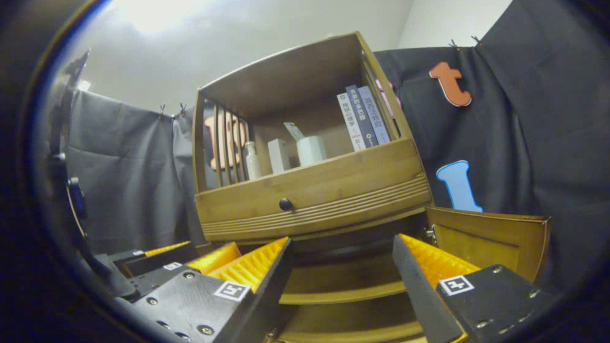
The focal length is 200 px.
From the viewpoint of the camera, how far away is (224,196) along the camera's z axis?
460 millimetres

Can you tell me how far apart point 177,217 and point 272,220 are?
2.206ft

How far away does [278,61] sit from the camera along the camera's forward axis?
0.576m

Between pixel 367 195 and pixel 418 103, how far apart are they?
0.666 metres

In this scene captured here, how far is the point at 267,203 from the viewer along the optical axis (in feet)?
1.391

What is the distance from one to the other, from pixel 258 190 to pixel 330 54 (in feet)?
1.816

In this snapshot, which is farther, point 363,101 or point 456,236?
point 363,101

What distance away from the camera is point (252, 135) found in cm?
89.3

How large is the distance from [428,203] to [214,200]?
50.3cm

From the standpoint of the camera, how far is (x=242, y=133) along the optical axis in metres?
0.880

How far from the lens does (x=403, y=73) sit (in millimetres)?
765

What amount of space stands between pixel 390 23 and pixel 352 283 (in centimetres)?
261.4

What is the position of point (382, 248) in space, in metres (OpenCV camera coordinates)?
(0.296, 0.359, 0.693)

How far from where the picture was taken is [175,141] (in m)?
0.902

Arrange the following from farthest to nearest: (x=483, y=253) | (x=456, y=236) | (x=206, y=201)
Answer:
1. (x=206, y=201)
2. (x=456, y=236)
3. (x=483, y=253)

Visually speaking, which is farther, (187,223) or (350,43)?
(187,223)

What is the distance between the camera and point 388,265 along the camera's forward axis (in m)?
0.562

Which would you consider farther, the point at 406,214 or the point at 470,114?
the point at 470,114

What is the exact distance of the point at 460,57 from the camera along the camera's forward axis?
65.6cm

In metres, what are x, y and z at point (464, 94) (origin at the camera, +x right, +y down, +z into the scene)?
(0.756, -0.417, 0.643)

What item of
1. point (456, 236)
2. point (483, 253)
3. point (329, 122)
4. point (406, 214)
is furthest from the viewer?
point (329, 122)

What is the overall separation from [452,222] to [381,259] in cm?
47.6

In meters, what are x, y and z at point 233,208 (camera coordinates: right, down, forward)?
(-0.175, 0.102, 0.449)
